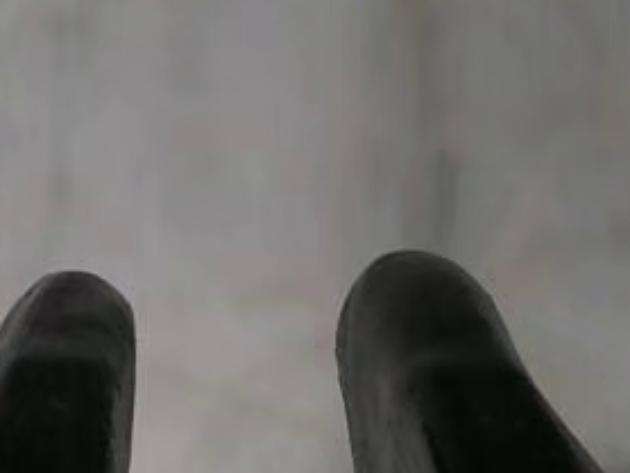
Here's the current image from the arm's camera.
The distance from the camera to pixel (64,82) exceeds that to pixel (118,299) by 0.571 m.
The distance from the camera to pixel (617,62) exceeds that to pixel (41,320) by 0.593 m.
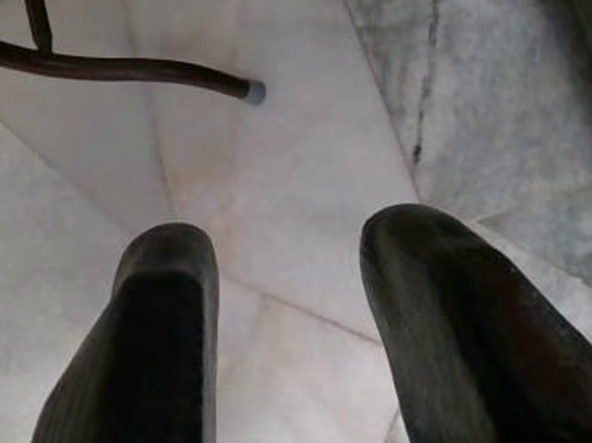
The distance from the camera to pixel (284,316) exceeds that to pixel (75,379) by 0.608 m.
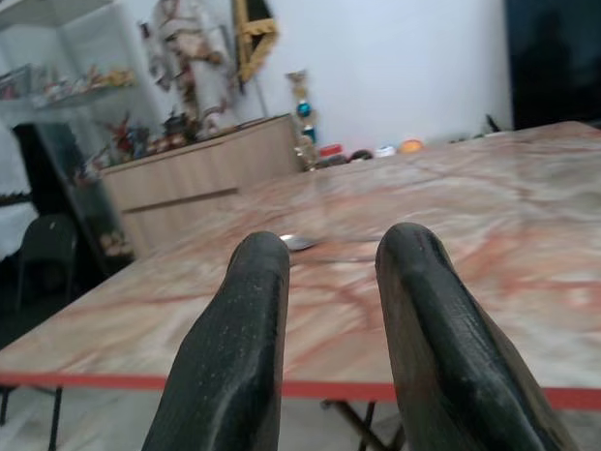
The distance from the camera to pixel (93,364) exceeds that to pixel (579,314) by 0.127 m.
